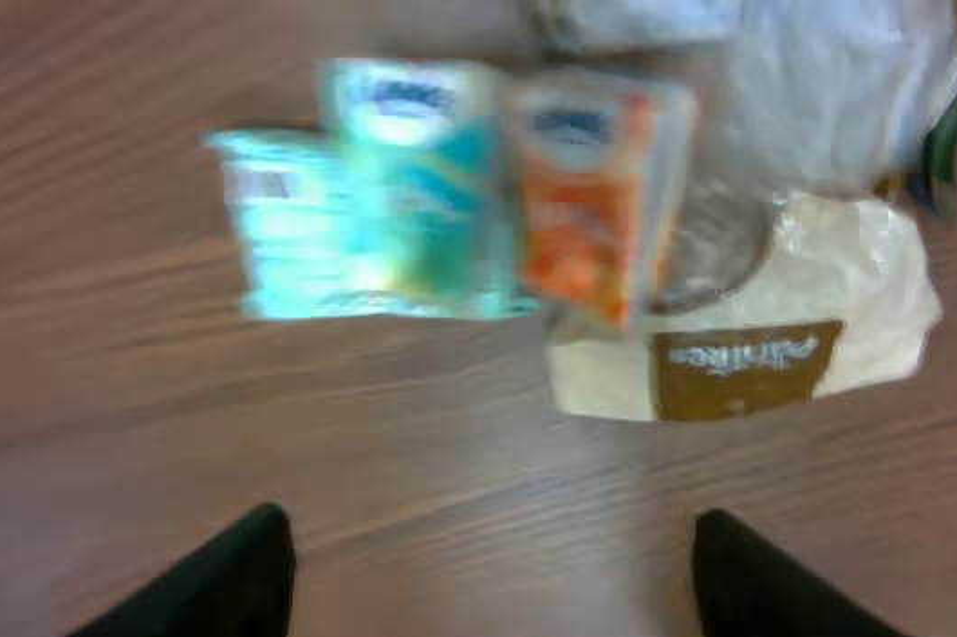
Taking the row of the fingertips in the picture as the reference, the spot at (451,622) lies below it.
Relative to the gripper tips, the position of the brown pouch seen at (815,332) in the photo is higher.
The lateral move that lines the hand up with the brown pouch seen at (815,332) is 4 in to the right.
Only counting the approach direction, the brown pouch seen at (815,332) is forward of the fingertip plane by 5 in.
